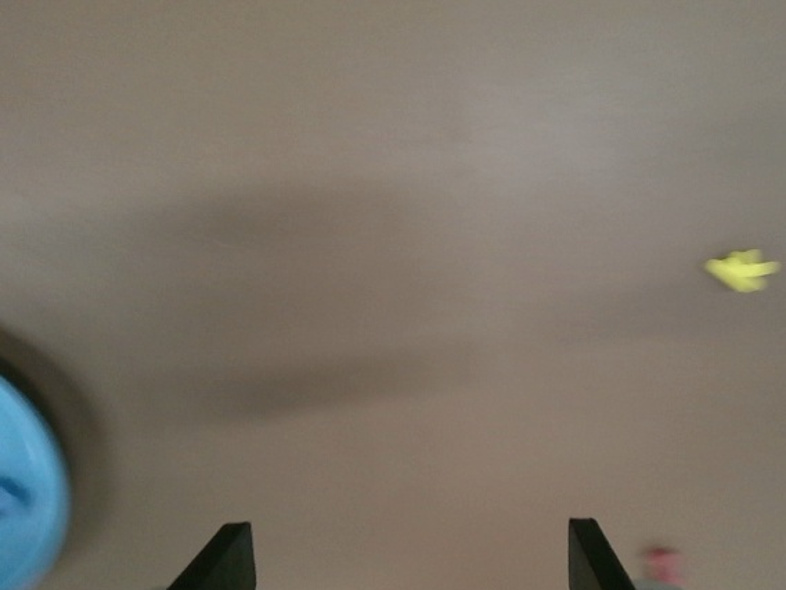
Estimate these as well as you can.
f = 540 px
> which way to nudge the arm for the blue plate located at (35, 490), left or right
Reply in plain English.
From the hand's current position, the blue plate located at (35, 490) is to the left.
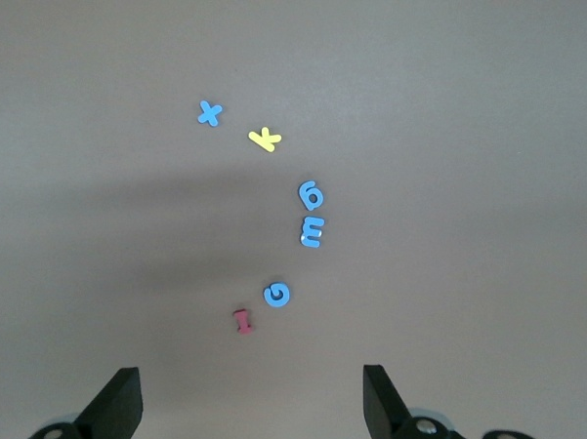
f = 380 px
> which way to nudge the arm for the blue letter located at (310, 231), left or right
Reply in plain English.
From the hand's current position, the blue letter located at (310, 231) is to the right.
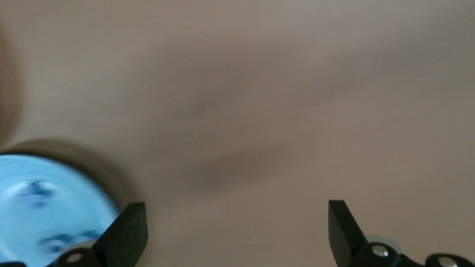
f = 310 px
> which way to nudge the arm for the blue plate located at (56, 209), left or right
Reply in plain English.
From the hand's current position, the blue plate located at (56, 209) is to the left.
